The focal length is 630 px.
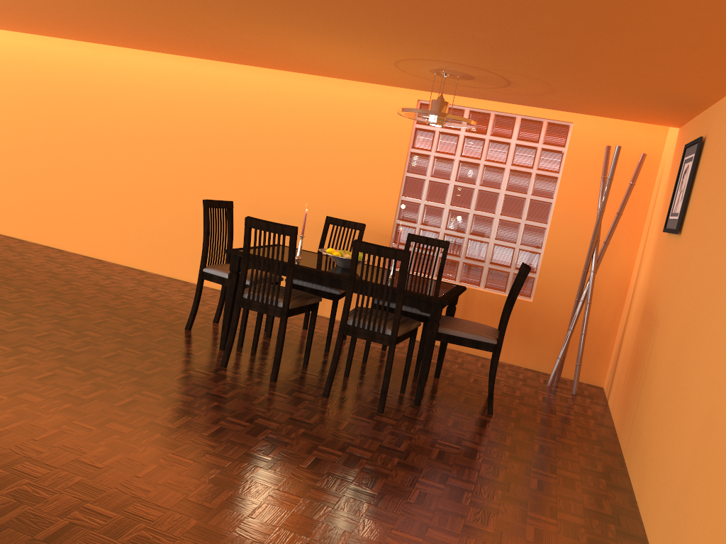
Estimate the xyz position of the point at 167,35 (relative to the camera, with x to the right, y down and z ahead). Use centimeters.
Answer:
(-118, -143, 380)

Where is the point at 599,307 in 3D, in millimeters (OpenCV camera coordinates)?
(1605, 238, 4268)

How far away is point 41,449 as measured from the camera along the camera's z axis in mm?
2120

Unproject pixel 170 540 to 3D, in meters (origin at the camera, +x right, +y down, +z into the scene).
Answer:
(-0.54, 0.75, 1.76)

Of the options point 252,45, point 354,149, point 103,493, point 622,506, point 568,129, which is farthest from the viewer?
point 354,149

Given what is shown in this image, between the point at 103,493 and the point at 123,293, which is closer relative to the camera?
the point at 103,493

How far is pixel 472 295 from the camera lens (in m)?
4.51

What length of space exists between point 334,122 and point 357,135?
205 mm

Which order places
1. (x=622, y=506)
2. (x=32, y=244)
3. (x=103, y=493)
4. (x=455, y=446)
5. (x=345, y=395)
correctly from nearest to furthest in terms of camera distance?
(x=103, y=493) < (x=622, y=506) < (x=455, y=446) < (x=345, y=395) < (x=32, y=244)

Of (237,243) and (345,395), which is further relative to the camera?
(237,243)

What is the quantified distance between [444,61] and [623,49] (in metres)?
0.99

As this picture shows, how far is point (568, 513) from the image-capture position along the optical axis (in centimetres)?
238

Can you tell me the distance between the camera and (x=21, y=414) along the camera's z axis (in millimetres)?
2340

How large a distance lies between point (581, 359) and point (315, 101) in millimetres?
2636

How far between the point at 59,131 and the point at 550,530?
16.5 feet

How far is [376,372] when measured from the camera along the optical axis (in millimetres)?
3671

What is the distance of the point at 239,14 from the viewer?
2.87 m

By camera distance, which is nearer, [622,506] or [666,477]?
[666,477]

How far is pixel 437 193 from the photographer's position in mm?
4535

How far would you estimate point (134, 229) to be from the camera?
5.28m

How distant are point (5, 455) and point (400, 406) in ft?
5.82

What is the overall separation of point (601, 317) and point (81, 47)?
4.65 metres

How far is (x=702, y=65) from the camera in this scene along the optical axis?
2279 millimetres
